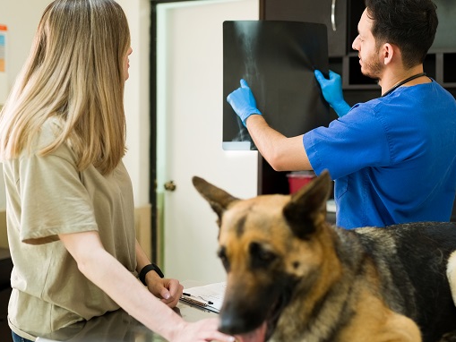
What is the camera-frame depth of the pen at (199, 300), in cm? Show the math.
Opposite edges: (182, 294), (213, 305)
Physical size across the line of sight ~ 8.7 cm
Size in the image = sqrt((213 - 182)**2 + (305 - 294)**2) = 33 px
Focal length ~ 670 px
Depth = focal length * physical size / size in the image = 670 * 8.7 / 33 = 176.6 cm
